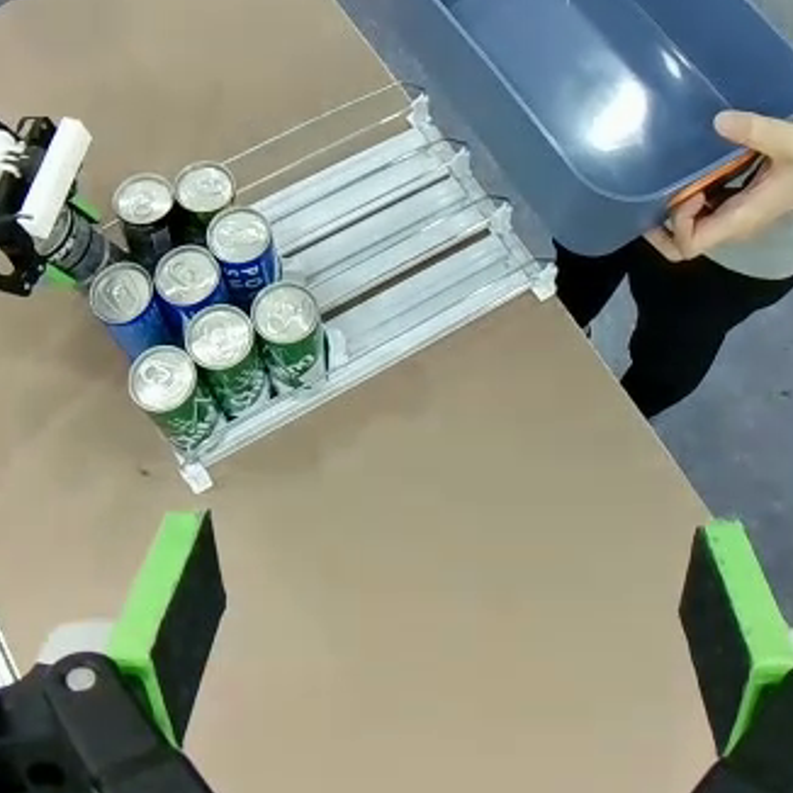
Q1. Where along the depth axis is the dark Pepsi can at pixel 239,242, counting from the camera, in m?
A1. 0.674 m or so.

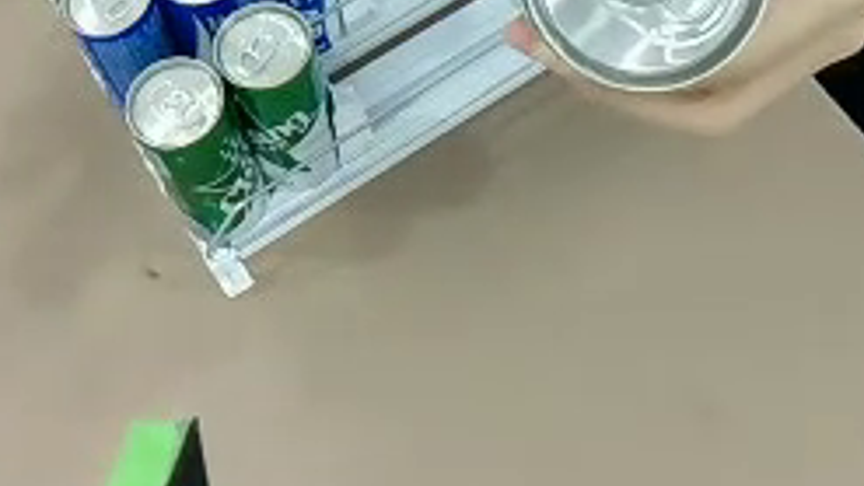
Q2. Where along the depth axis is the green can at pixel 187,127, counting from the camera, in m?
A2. 0.618 m or so.

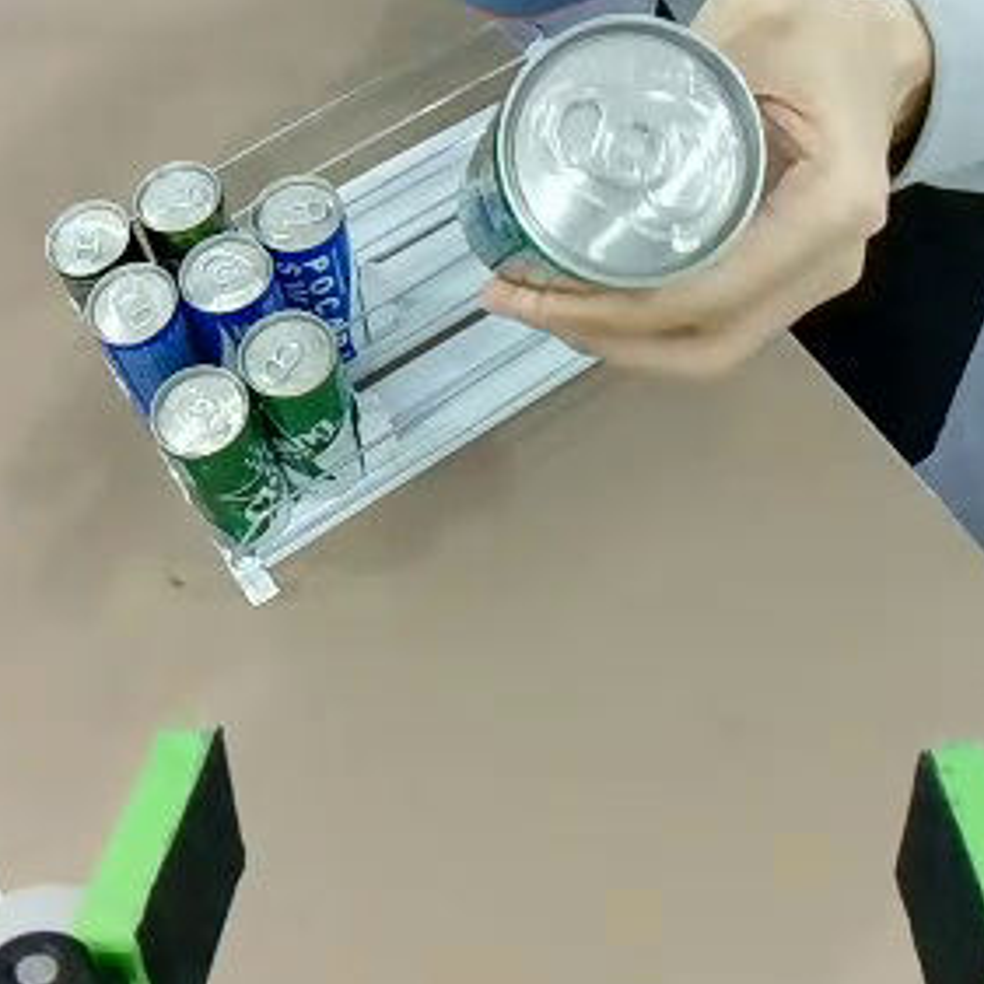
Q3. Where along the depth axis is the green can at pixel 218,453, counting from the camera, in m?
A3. 0.619 m or so.

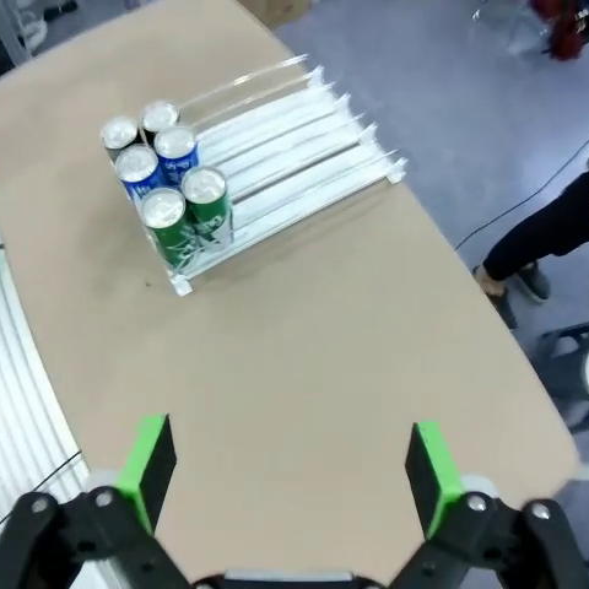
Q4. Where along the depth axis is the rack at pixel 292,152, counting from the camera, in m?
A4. 0.657 m or so.

